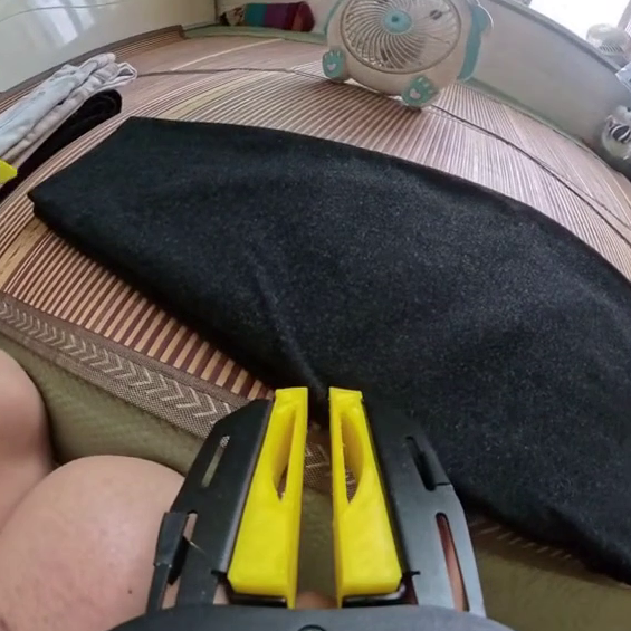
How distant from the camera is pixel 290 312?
0.22m

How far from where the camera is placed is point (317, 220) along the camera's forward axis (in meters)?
0.27

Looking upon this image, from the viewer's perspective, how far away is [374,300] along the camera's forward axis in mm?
234

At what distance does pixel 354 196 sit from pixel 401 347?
0.17 meters

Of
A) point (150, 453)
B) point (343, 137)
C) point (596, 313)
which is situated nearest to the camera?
point (150, 453)

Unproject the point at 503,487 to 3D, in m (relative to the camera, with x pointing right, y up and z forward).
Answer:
(0.120, -0.100, 0.153)

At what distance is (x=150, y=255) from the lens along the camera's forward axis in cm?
24.0

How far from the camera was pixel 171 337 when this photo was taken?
0.21m

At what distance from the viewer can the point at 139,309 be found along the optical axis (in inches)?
8.90

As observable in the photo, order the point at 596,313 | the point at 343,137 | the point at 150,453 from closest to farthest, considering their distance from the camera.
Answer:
the point at 150,453
the point at 596,313
the point at 343,137

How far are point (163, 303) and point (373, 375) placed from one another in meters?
0.17

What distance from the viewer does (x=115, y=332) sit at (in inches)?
8.42

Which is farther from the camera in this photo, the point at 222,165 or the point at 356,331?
the point at 222,165

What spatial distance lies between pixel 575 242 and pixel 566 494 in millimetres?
318

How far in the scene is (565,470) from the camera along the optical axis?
157 mm

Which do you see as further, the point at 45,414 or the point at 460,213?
the point at 460,213

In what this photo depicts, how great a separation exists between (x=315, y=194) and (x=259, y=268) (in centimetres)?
10.4

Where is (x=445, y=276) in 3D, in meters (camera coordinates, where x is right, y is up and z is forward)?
(0.108, 0.037, 0.255)

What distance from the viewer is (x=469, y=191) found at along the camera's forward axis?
1.099ft

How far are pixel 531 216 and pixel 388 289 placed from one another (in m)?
0.25

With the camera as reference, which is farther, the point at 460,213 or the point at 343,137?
the point at 343,137

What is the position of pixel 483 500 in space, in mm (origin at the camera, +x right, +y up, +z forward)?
(105, -107, 151)

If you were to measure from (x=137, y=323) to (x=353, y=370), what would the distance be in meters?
0.16
